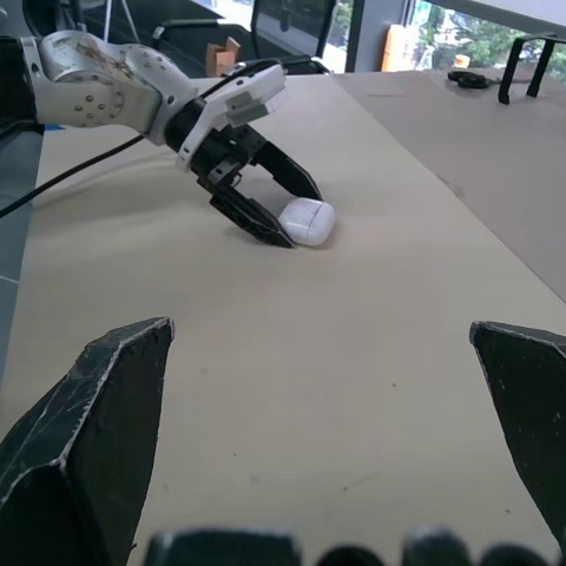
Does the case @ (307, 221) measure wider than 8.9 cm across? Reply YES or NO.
NO
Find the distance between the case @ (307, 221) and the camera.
About 0.374 m.
